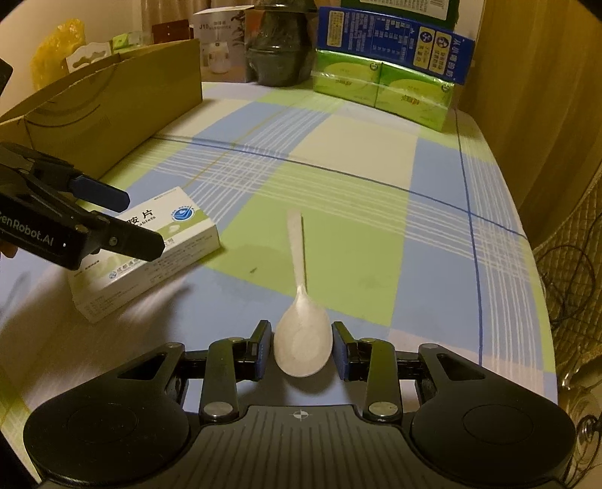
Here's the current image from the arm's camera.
Q: The surface at (309, 197) — depth? Tell me briefly.
A: Roughly 0.267 m.
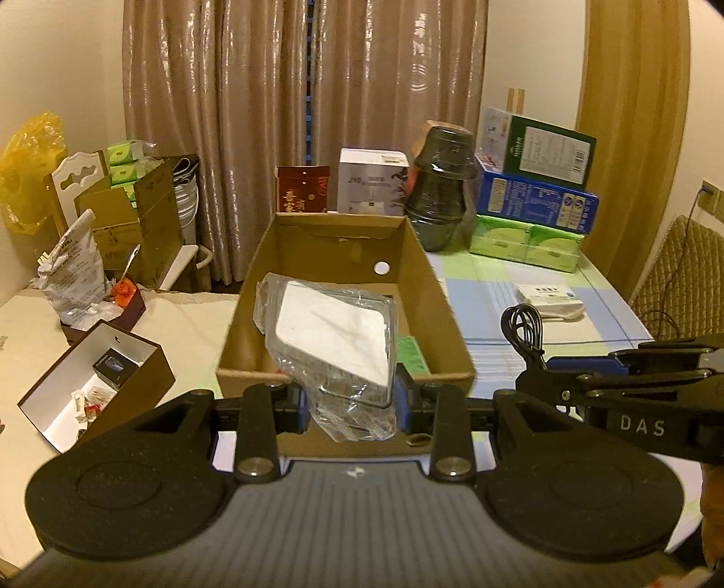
Q: The surface at (270, 206) — depth? Tell me briefly.
A: Roughly 1.712 m.
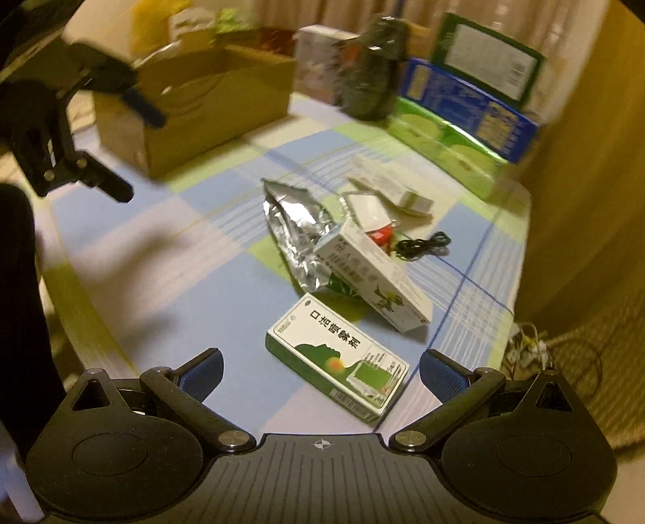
Q: The surface at (539, 257) — depth? Tell me briefly.
A: Roughly 0.674 m.
